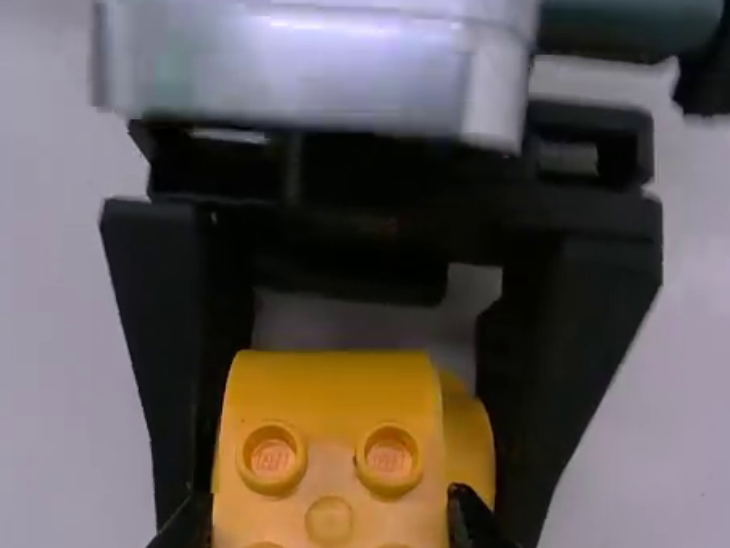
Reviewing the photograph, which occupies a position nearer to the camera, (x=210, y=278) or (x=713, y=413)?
(x=210, y=278)

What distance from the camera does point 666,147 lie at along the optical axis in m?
0.225

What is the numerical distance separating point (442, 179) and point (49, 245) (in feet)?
0.434

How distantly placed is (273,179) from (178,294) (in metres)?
0.027

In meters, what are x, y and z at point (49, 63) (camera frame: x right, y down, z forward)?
(-0.119, -0.080, 0.233)

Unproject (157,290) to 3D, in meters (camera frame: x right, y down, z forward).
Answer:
(-0.037, 0.003, 0.111)

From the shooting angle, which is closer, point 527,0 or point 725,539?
point 527,0

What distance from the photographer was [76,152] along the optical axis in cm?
20.8

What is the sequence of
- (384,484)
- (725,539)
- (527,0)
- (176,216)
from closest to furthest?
(527,0)
(384,484)
(176,216)
(725,539)

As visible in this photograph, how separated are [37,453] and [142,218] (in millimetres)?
80

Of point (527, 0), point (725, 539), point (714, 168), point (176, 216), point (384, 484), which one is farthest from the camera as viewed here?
point (714, 168)

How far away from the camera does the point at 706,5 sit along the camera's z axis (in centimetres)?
6.8

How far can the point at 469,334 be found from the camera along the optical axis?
0.177 m

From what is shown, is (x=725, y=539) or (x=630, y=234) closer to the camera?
(x=630, y=234)

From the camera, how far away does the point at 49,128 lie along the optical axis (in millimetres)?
213

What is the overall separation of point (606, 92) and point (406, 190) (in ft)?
0.528

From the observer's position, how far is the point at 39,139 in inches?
8.27

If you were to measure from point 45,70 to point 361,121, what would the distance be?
222 millimetres

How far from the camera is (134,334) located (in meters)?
0.112

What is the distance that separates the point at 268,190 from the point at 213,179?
0.035 feet

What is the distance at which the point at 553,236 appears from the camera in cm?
11.2

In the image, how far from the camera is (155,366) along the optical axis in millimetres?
113

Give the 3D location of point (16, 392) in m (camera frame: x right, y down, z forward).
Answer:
(-0.091, 0.031, 0.158)
